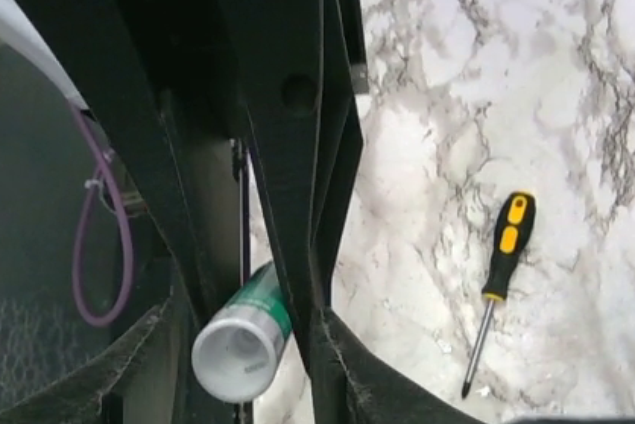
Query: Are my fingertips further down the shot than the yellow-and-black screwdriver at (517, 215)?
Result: Yes.
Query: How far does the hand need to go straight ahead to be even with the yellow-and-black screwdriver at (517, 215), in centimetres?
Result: About 21.1 centimetres, forward only.
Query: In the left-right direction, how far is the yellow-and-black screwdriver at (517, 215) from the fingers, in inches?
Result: Roughly 7.4 inches to the right for the yellow-and-black screwdriver at (517, 215).
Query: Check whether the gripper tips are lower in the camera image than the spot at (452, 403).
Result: No.
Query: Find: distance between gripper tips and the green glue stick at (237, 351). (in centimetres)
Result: My estimate: 1.7 centimetres.
